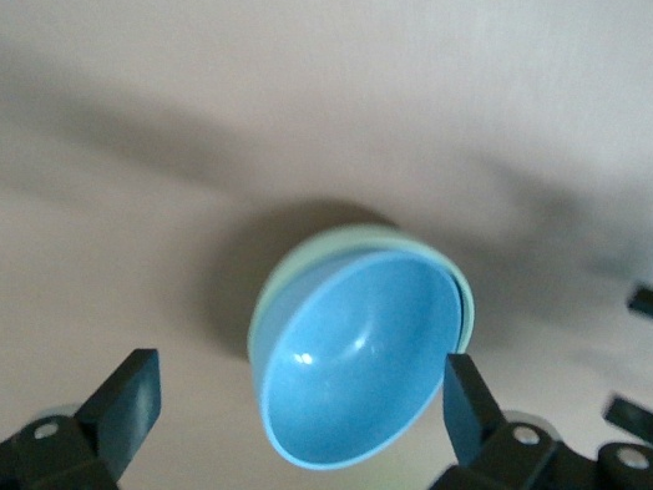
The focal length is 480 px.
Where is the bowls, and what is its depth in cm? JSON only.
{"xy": [353, 353], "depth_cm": 32.8}
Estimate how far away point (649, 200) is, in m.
0.343
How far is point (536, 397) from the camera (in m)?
0.417
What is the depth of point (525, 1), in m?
0.264
